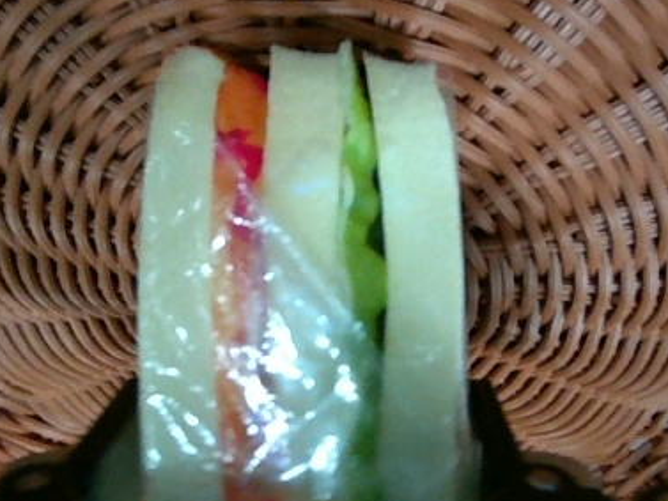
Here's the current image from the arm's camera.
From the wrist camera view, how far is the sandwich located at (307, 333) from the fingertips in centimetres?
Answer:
7.0 cm from the fingertips.
